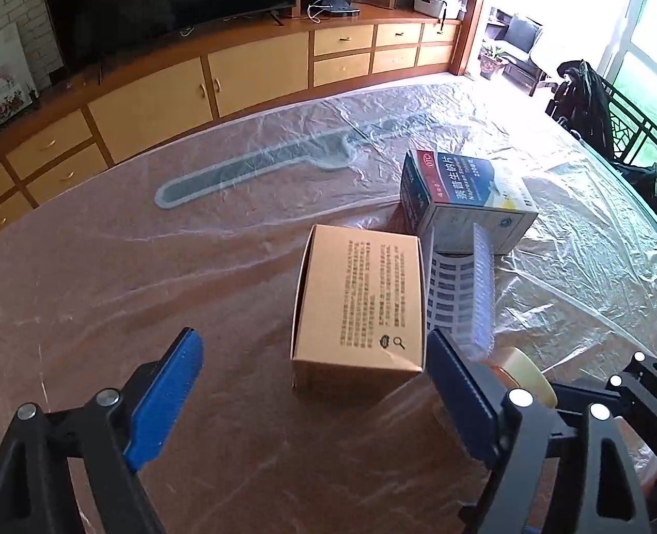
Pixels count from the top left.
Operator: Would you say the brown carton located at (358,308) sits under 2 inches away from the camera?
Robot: no
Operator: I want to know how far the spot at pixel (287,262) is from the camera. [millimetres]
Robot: 182 millimetres
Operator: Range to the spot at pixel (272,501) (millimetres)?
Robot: 115 millimetres
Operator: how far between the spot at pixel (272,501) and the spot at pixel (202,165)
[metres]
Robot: 0.229 metres
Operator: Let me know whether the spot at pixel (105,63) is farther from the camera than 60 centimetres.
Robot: yes
